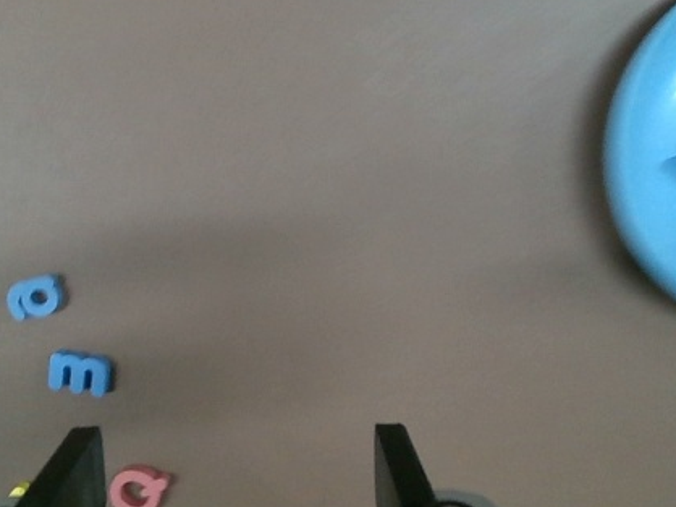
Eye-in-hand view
Depth estimate for the point at (337, 83), please.
A) 778 millimetres
B) 3735 millimetres
C) 355 millimetres
D) 1705 millimetres
=> C
how far away is the point at (41, 344) from the camera in this shot
A) 382 millimetres
B) 182 millimetres
C) 87 millimetres
D) 801 millimetres
=> A
Say the depth of the point at (366, 143).
A) 194 millimetres
B) 361 millimetres
C) 104 millimetres
=> B
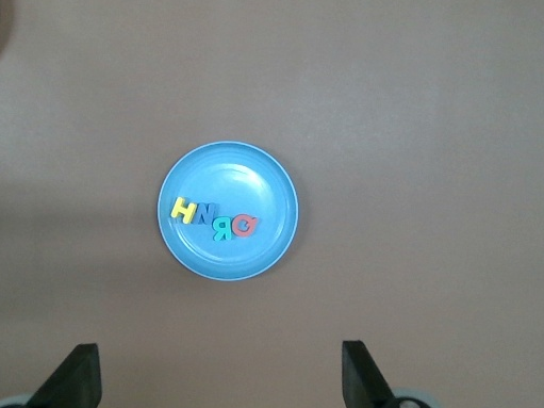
Depth estimate for the point at (458, 297), please.
A) 1060 millimetres
B) 626 millimetres
C) 369 millimetres
D) 1797 millimetres
=> B
how far away is the point at (282, 212) from the camera in this shot
A) 370 millimetres
B) 957 millimetres
C) 230 millimetres
D) 595 millimetres
=> D
Say the depth of the point at (235, 18).
A) 2196 millimetres
B) 576 millimetres
C) 900 millimetres
D) 1406 millimetres
=> B
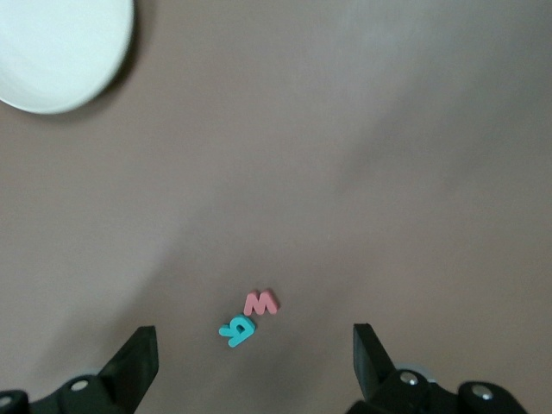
Depth estimate for the point at (427, 216), please.
A) 322 millimetres
B) 673 millimetres
=> A
how far away is the point at (540, 260) from the camera in this shot
A) 313 millimetres
B) 647 millimetres
=> A
Say the depth of the point at (531, 67).
A) 153 millimetres
B) 557 millimetres
C) 292 millimetres
=> C
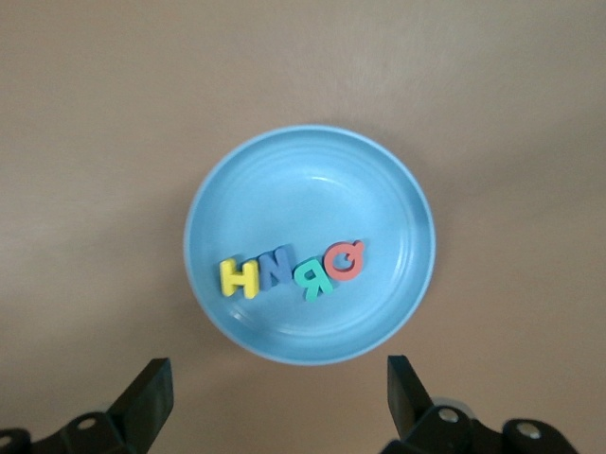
Depth estimate for the point at (259, 276), please.
A) 930 millimetres
B) 540 millimetres
C) 313 millimetres
D) 182 millimetres
=> C
how far away is the point at (354, 182) from the camera in this shot
A) 559 millimetres
B) 296 millimetres
=> B
Say the depth of the point at (505, 250).
A) 223 millimetres
B) 316 millimetres
=> B
